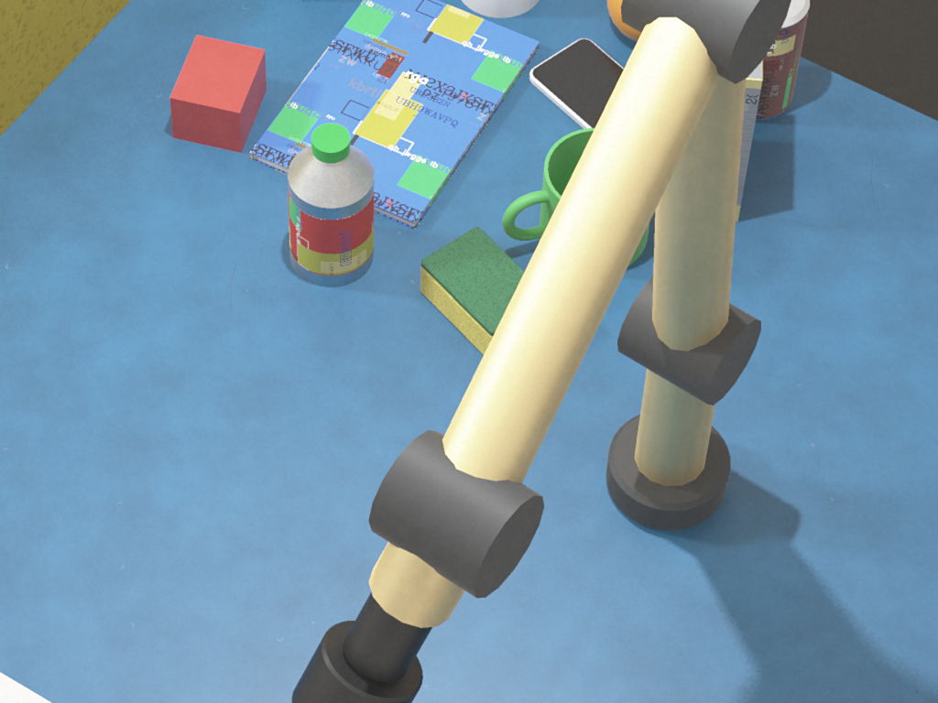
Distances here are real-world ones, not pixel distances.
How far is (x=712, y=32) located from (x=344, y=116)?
2.501 feet

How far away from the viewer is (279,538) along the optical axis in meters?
2.180

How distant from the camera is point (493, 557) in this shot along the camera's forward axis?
1.678m

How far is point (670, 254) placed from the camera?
6.349 ft

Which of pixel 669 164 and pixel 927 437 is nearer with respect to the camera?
pixel 669 164

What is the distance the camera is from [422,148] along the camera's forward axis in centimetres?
239.8

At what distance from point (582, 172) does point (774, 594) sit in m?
0.566

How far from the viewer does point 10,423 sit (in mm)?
2234

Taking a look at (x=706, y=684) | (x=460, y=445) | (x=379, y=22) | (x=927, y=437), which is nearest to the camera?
(x=460, y=445)

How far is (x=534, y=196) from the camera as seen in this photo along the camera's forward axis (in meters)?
2.295

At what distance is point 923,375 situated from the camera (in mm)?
2290

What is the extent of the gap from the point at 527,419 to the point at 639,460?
501mm

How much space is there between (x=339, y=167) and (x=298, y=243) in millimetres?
93

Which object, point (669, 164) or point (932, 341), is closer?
point (669, 164)

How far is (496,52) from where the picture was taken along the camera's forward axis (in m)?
2.464

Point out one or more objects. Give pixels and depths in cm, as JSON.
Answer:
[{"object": "sponge", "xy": [471, 285], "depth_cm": 227.8}]

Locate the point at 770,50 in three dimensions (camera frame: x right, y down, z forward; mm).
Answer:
(247, -247, 2366)

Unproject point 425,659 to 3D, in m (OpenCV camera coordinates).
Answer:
(-0.032, 0.227, 2.123)
